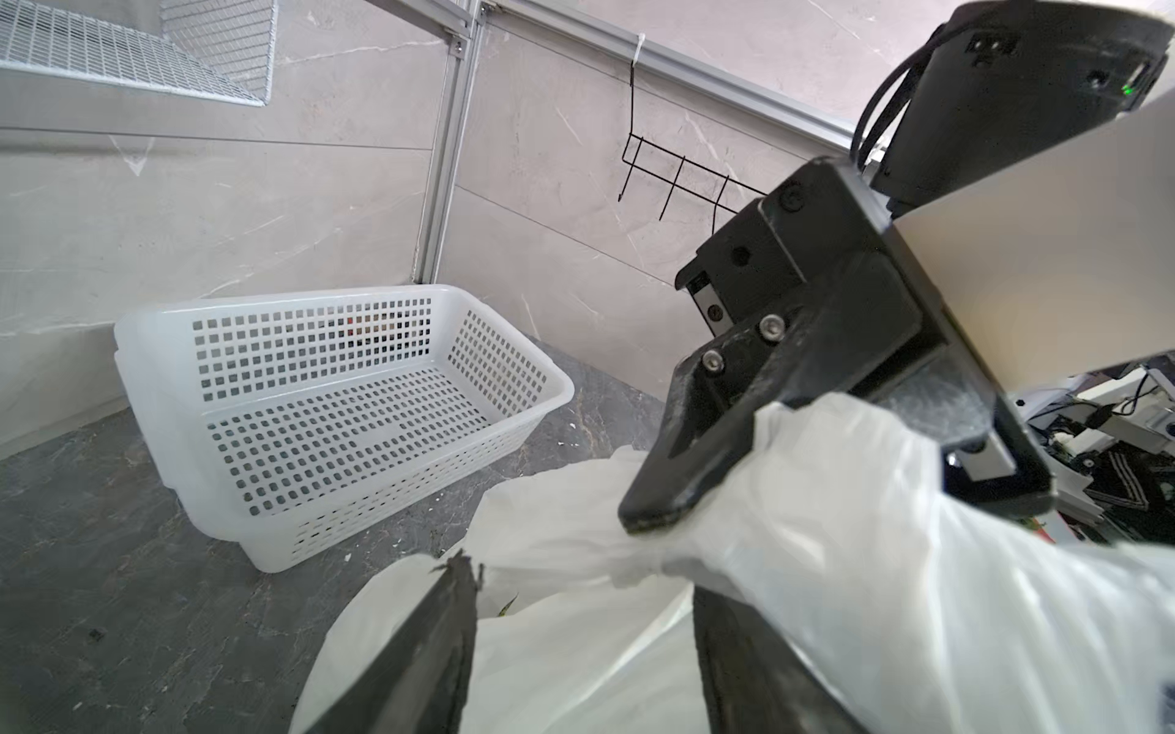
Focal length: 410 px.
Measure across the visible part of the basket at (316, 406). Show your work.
Real size ≈ 35.7 cm
Edges: (157, 467), (478, 301)
Size in the image = sqrt((478 - 157)^2 + (467 - 301)^2) = 361 px
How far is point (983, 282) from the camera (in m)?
0.099
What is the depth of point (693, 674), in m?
0.239
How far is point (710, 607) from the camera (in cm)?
7.8
